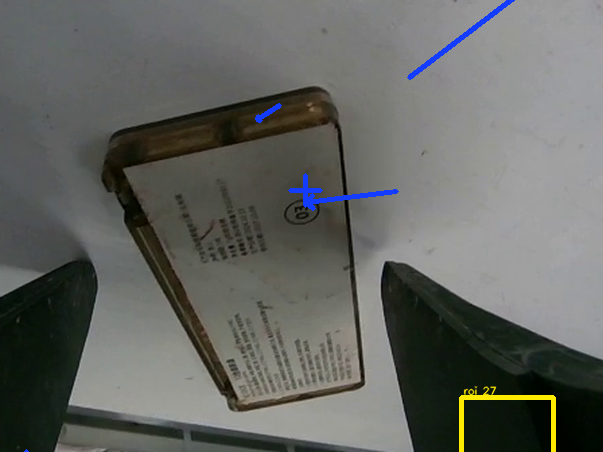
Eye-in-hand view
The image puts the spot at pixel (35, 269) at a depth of 139mm.
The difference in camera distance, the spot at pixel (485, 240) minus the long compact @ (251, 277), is 26mm.
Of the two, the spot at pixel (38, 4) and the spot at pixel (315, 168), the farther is the spot at pixel (315, 168).
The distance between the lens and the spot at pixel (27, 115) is 104mm.
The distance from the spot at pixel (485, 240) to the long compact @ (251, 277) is 75mm.
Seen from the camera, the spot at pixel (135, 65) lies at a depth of 101mm.
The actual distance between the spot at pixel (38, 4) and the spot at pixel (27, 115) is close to 25mm.
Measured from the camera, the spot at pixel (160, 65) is 102mm away.
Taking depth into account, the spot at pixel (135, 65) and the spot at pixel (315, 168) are 44mm apart.
